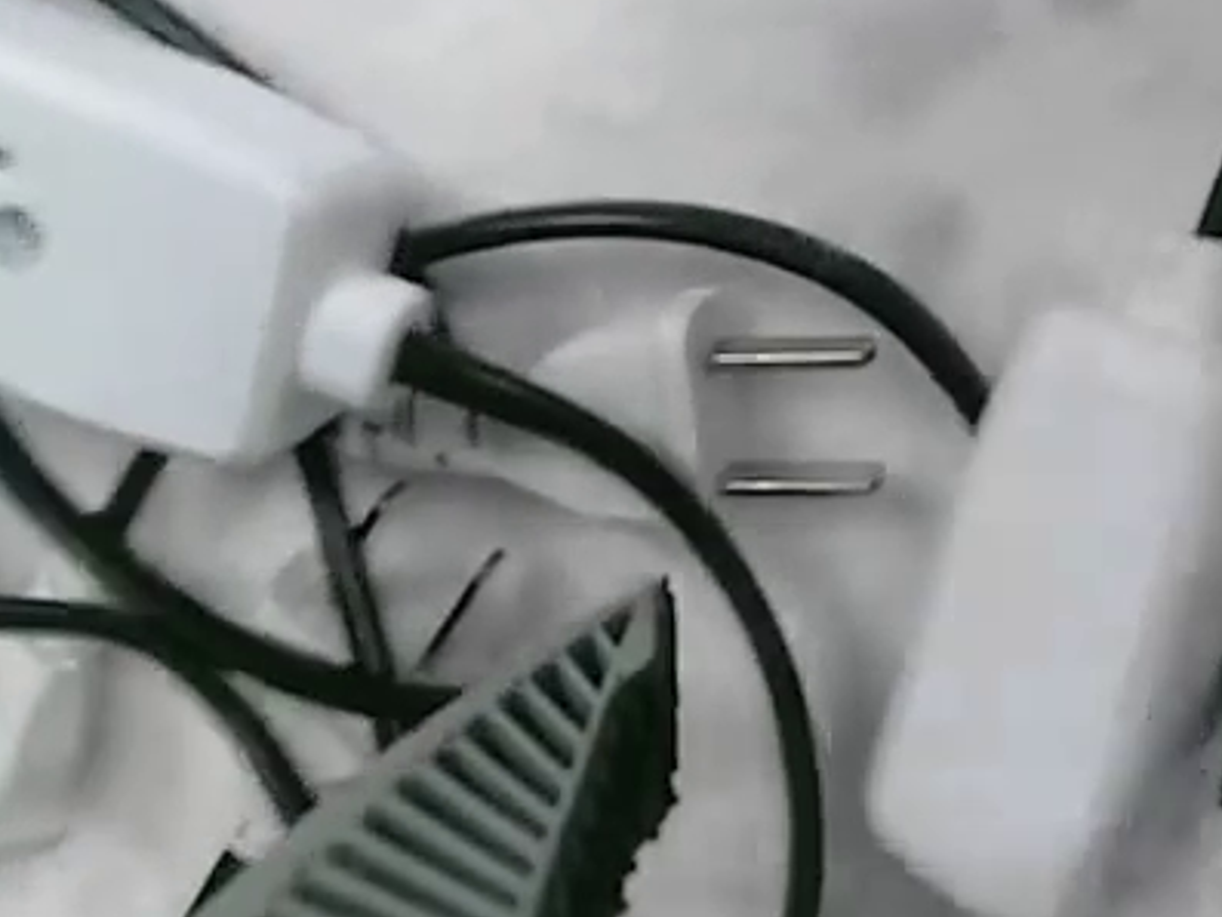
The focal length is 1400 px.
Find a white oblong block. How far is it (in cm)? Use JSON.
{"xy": [1097, 592], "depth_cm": 10.4}
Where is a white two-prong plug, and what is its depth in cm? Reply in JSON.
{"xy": [681, 404], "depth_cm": 12.8}
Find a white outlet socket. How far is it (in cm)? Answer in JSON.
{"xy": [50, 250], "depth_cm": 11.2}
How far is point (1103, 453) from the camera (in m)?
0.104
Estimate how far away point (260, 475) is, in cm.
14.1
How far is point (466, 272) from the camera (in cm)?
13.0
